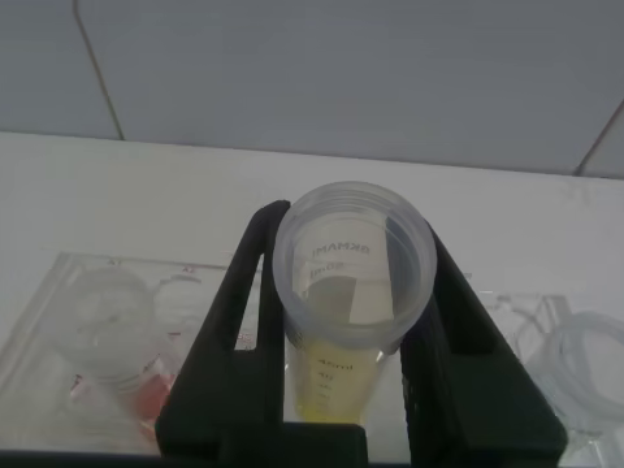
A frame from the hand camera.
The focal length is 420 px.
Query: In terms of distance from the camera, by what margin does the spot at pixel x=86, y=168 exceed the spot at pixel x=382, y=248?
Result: 239 millimetres.
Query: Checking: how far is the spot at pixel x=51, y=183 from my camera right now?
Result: 342 millimetres.
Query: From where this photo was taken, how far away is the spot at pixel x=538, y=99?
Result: 315 millimetres.
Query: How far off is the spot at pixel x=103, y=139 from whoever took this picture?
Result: 374 millimetres.
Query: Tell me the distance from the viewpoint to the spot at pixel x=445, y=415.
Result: 71 millimetres.
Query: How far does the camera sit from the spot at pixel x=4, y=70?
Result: 332 millimetres.
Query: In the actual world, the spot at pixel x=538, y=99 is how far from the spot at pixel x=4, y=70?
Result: 417 millimetres.
